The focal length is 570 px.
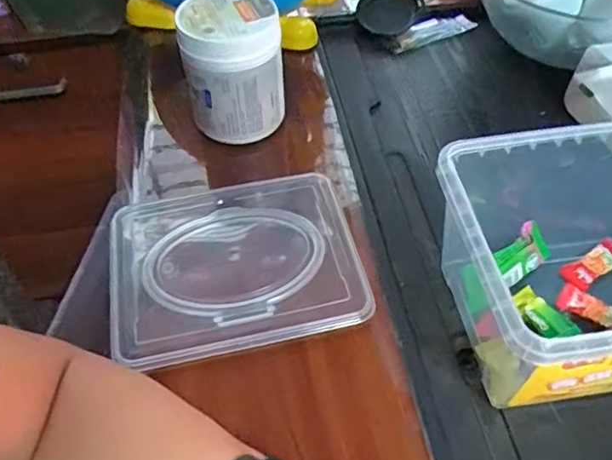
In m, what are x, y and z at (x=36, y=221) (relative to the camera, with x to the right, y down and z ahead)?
(-0.486, -0.015, 1.029)

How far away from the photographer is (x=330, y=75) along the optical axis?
62.8cm

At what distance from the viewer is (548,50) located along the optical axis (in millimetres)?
585

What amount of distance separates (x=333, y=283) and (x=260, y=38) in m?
0.199

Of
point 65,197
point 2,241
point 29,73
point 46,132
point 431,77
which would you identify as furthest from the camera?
point 2,241

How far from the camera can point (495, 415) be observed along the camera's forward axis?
1.283ft

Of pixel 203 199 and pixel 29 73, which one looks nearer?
pixel 203 199

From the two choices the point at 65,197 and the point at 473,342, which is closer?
the point at 473,342

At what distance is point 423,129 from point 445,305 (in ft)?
0.685

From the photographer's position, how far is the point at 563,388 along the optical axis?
14.24 inches

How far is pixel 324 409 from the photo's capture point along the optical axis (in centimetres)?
38.1

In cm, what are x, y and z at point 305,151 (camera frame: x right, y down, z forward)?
(-0.1, -10.8, 77.7)

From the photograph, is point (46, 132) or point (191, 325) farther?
point (46, 132)

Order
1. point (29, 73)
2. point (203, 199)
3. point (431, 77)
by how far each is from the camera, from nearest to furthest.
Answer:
1. point (203, 199)
2. point (431, 77)
3. point (29, 73)

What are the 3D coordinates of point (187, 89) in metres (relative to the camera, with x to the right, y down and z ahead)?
(-0.151, -0.180, 0.726)

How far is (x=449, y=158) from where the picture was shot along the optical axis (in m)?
0.379

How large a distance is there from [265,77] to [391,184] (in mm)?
154

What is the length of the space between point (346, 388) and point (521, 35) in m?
0.409

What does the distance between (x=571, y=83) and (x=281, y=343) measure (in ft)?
1.313

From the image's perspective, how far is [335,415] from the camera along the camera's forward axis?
0.378m

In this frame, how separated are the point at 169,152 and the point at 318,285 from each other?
0.356m

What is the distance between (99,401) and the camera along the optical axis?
0.326m

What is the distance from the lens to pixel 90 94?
82.2 centimetres
